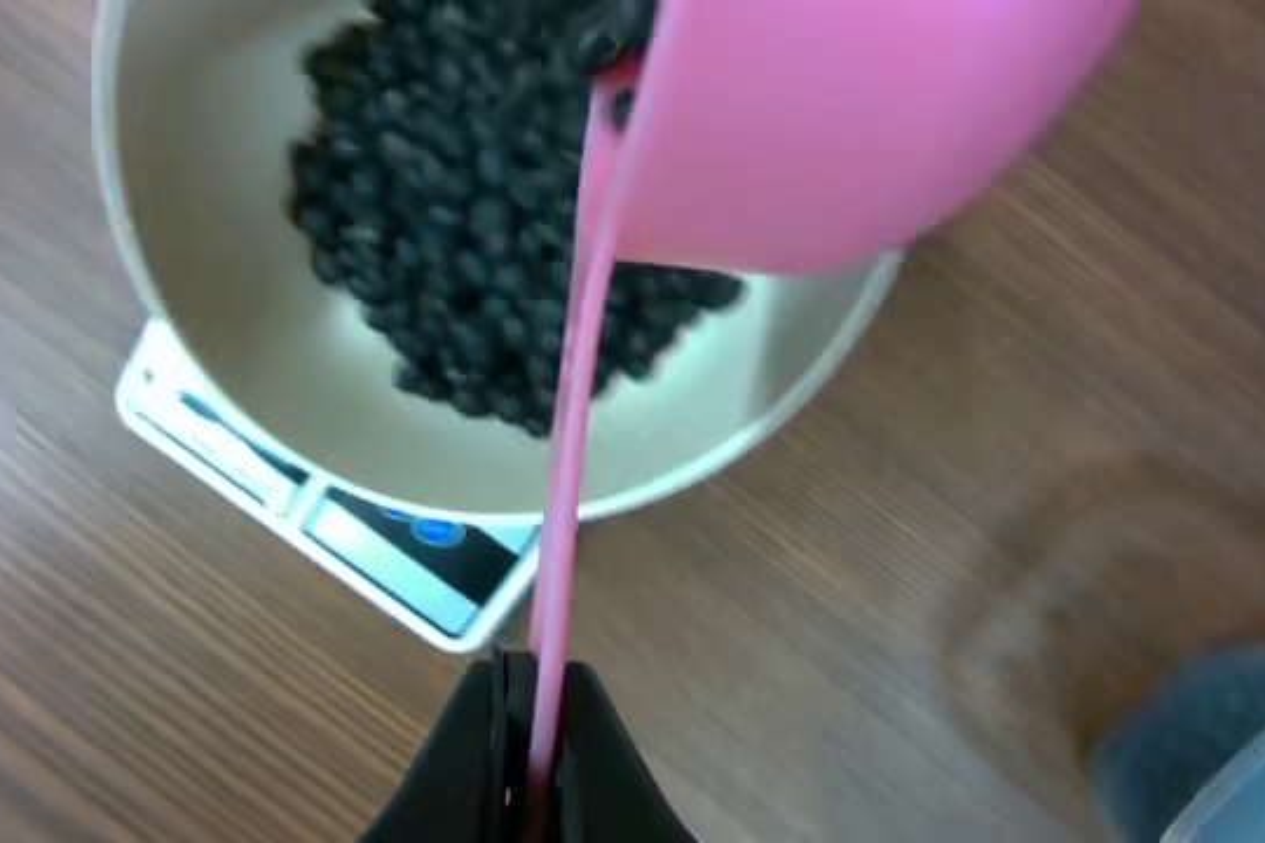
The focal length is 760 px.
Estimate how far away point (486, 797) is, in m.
0.06
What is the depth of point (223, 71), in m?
0.18
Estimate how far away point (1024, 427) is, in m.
0.24
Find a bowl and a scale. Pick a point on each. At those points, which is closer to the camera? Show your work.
Bowl: at (204, 106), depth ≈ 18.1 cm
Scale: at (443, 572), depth ≈ 25.4 cm
Comparison: 18.1 < 25.4
Answer: bowl
